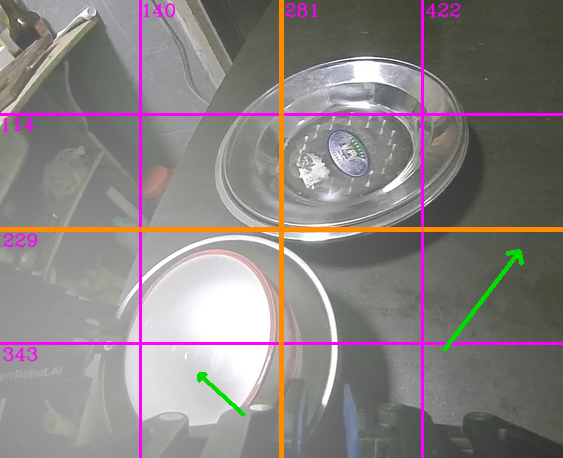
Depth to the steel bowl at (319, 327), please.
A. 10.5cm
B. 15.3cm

B

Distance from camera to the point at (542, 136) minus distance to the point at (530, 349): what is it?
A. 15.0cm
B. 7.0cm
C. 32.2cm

B

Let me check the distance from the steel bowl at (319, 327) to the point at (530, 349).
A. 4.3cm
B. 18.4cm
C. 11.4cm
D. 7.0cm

C

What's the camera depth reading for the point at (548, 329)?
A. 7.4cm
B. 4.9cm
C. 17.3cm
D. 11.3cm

C

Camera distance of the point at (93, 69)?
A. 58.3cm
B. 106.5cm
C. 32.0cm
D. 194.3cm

B

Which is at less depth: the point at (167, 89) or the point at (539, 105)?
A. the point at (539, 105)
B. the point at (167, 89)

A

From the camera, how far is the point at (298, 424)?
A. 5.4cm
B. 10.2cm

B

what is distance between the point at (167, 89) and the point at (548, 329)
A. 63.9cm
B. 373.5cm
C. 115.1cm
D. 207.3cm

C

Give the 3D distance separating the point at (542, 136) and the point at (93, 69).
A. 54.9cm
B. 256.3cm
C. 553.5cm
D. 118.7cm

D

